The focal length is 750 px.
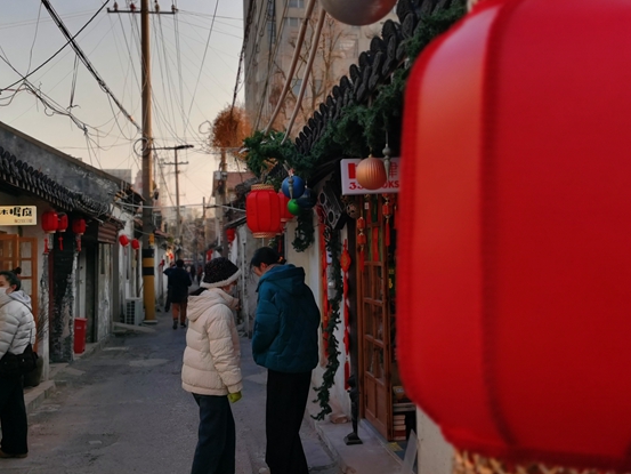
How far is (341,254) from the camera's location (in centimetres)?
893

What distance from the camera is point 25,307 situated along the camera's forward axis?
28.6 ft

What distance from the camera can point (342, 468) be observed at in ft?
24.9

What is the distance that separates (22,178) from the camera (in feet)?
35.3

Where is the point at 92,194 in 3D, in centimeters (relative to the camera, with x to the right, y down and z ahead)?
(-732, -141, 2540)

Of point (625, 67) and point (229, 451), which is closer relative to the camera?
point (625, 67)

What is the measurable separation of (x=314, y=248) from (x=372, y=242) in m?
3.01

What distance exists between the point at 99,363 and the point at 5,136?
9.39 m

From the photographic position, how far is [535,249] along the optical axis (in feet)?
3.71

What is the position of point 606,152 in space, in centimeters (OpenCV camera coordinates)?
(44, -13, 111)

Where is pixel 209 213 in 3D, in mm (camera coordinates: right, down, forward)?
(-7975, -1838, 57589)

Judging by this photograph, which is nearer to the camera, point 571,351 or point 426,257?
point 571,351

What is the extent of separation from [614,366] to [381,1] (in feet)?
7.21

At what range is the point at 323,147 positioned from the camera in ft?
25.7

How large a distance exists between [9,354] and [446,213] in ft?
26.6

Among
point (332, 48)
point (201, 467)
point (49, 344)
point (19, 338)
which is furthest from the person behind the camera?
point (332, 48)

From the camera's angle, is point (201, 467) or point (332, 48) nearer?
point (201, 467)

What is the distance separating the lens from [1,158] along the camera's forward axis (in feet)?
32.3

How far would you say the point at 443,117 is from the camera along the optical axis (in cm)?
130

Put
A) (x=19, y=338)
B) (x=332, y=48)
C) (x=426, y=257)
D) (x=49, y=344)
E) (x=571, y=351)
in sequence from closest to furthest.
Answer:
(x=571, y=351) → (x=426, y=257) → (x=19, y=338) → (x=49, y=344) → (x=332, y=48)

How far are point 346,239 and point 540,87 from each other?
7.65 m

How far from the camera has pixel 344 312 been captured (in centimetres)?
919

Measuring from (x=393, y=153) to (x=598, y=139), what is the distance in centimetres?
538
